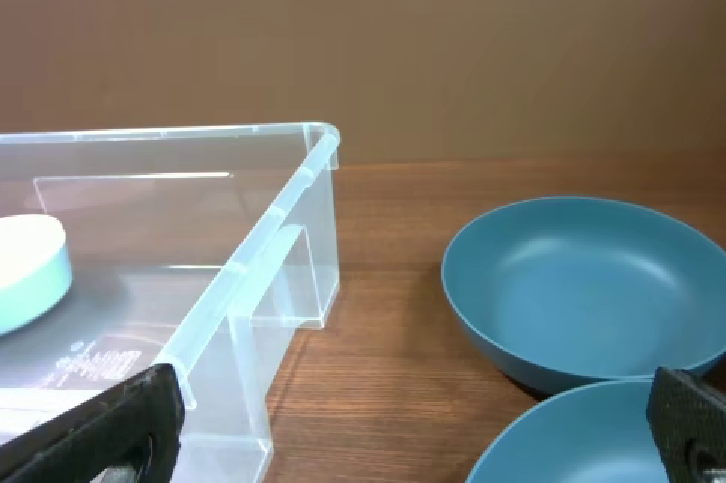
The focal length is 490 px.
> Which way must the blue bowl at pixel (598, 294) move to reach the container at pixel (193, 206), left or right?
Left
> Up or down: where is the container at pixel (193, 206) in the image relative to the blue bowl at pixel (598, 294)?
Up
